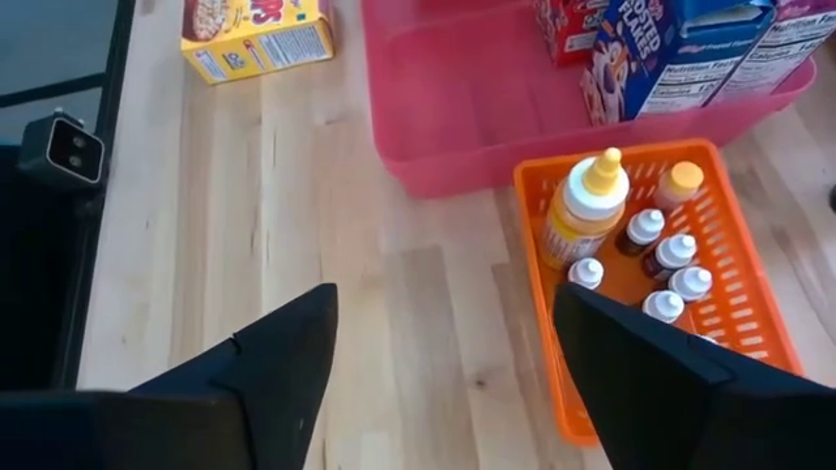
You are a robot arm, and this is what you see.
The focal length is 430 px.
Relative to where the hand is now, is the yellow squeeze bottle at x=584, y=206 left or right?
right

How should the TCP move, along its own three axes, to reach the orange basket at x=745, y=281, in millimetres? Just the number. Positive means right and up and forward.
(158, -44, 98)

